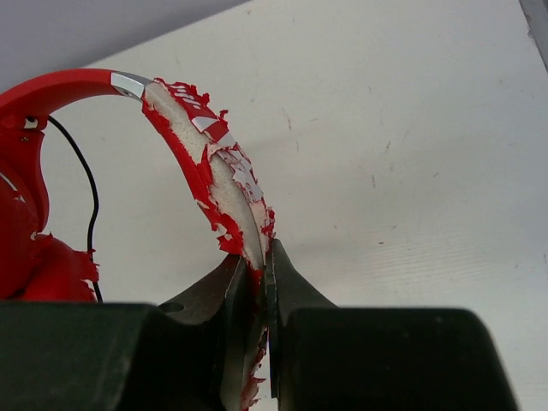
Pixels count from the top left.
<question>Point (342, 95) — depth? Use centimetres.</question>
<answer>It's roughly 41.5 centimetres from the lens.</answer>
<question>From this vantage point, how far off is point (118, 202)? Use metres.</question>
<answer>Its depth is about 0.497 metres.</answer>
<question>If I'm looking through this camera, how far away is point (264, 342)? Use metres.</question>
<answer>It's 0.118 metres away.</answer>
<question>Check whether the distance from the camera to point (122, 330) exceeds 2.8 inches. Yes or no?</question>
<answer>no</answer>
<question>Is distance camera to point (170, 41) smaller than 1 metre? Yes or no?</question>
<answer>yes</answer>
